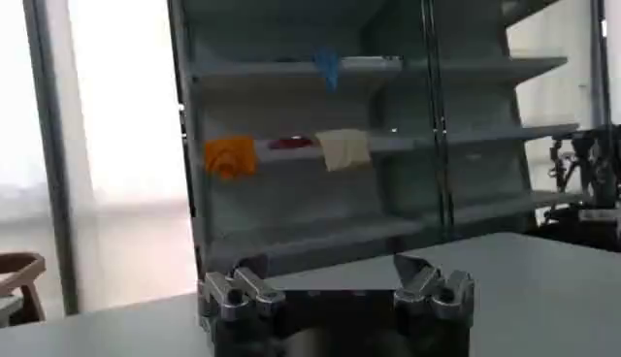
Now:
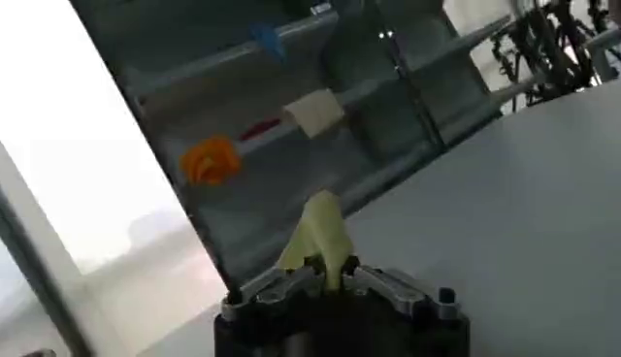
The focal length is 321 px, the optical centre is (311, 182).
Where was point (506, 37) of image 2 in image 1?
[568, 142]
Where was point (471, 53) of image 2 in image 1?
[526, 143]
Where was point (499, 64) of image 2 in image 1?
[552, 164]
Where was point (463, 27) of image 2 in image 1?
[529, 117]
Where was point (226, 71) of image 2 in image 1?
[280, 80]
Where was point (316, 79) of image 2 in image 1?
[366, 115]
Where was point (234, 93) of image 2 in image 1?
[283, 100]
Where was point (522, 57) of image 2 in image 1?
[578, 168]
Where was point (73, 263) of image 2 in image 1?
[91, 191]
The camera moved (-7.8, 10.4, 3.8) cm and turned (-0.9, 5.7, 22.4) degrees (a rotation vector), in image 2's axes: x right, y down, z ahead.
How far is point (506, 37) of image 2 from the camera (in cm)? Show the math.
Same point in image 1: (568, 142)
Lens distortion: small
With the camera's turn undone = (568, 142) rotated by (0.9, -5.7, -22.4) degrees = (488, 57)
Shift in y = 57 - 37 = 20 px
Pixels from centre = 57 - 182 = -125 px
Depth = (focal length · move down - pixels from centre · move ahead) / shift = (321 · 10.4 - (-125) · 3.8) / 20 = (3338.4 - (-475)) / 20 = 3813.4 / 20 = 190.7 cm
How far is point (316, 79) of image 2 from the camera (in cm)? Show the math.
Same point in image 1: (366, 115)
Lens distortion: small
With the camera's turn undone = (366, 115) rotated by (0.9, -5.7, -22.4) degrees = (304, 101)
Shift in y = 101 - 79 = 22 px
Pixels from centre = 101 - 182 = -81 px
Depth = (focal length · move down - pixels from centre · move ahead) / shift = (321 · 10.4 - (-81) · 3.8) / 22 = (3338.4 - (-307.8)) / 22 = 3646.2 / 22 = 165.7 cm
